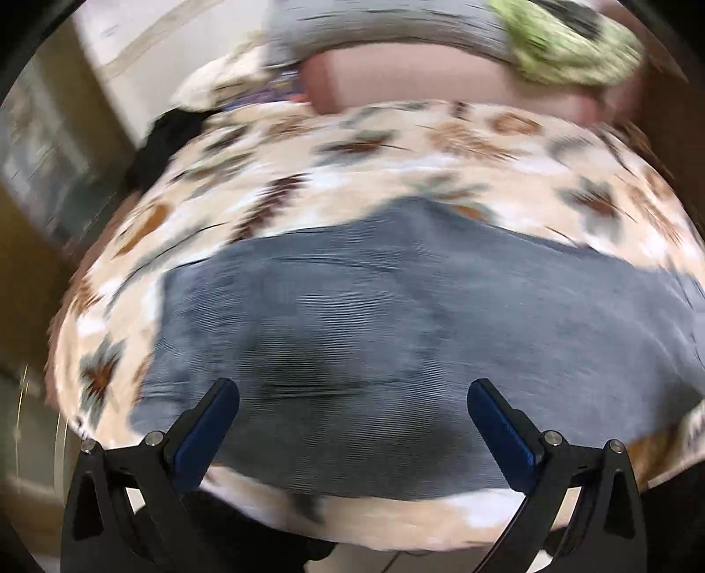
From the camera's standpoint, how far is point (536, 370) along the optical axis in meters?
0.158

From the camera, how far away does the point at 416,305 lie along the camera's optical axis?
19.8 centimetres

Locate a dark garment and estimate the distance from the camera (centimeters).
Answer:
[172,136], 51.4 centimeters

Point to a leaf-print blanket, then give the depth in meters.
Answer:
[396, 167], 0.333 meters

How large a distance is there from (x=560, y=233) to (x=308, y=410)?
0.313 metres

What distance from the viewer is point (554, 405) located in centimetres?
14.2

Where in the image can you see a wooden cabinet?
(26, 273)

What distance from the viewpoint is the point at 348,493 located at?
136mm

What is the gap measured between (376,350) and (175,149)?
76.4 cm

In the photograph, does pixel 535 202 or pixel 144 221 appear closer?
pixel 535 202

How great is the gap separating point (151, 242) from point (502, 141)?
609mm

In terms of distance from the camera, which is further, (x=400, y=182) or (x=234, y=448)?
(x=400, y=182)

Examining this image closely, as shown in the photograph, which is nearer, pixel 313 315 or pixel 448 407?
pixel 448 407

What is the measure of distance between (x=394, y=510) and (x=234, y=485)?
12.6cm

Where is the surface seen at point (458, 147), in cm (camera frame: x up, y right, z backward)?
(24.2, 16.6, -34.7)

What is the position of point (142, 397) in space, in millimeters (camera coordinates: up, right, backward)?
(-82, -180, -172)

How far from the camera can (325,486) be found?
0.139m

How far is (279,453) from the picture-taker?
0.495 ft

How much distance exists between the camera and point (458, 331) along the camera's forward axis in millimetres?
184

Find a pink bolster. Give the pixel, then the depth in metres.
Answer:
[419,83], 0.454 metres

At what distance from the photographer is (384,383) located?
16.8 centimetres
